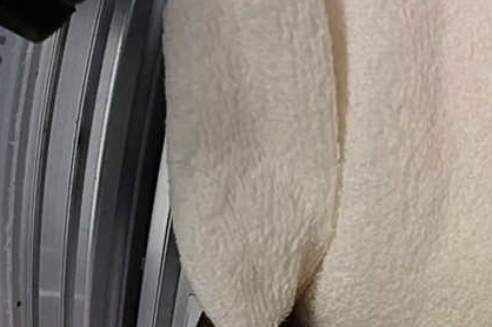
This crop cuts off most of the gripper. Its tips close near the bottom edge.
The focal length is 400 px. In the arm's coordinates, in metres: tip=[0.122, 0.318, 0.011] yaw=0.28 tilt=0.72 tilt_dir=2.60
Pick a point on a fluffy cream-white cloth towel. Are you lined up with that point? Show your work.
Fluffy cream-white cloth towel: at (391, 85)
Where the gripper would land if it went straight down: (251, 321)
Error right in the image ~ 0.037 m
Error up in the image ~ 0.057 m
Image right, in the arm's axes = (cos(yaw), sin(yaw)) = (cos(0.28), sin(0.28)) = (0.961, 0.276)
Image up, in the arm's axes = (-sin(yaw), cos(yaw)) = (-0.276, 0.961)
Move = error right * image right + error up * image up = 0.037 * (0.961, 0.276) + 0.057 * (-0.276, 0.961) = (0.020, 0.065) m
New position = tip + move = (0.122, 0.318) + (0.020, 0.065) = (0.142, 0.383) m
Length of the move = sqrt(0.020**2 + 0.065**2) = 0.068 m
Lined up (within 0.02 m)? 0.068 >= 0.02, so no
